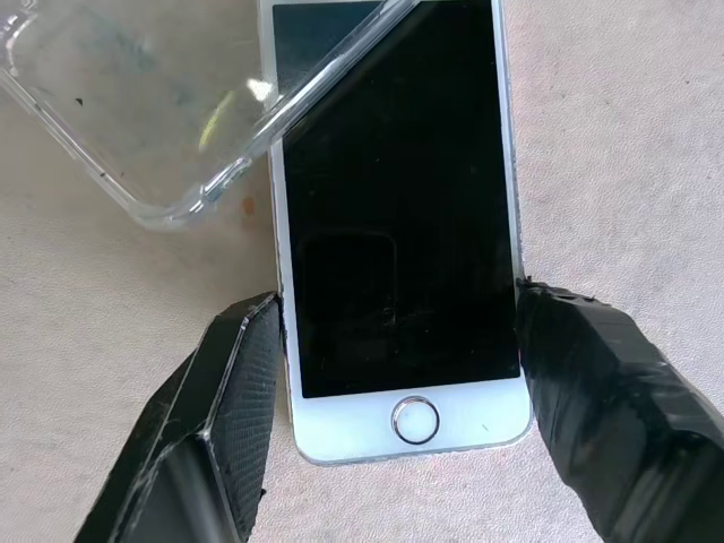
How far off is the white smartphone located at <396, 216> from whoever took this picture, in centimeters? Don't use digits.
ten centimetres
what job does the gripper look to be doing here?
Probably handling a phone and its case
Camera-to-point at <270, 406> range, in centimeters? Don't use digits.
nine centimetres
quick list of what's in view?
White smartphone, clear plastic case, two black gripper fingers, pale surface
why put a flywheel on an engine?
It stores rotational energy and smooths out the uneven power pulses.
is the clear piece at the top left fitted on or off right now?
It's off, lying loose and partly overlapping the top of the device.
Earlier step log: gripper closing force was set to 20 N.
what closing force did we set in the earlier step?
It was set to 20 N.
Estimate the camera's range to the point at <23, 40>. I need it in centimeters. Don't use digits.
eleven centimetres
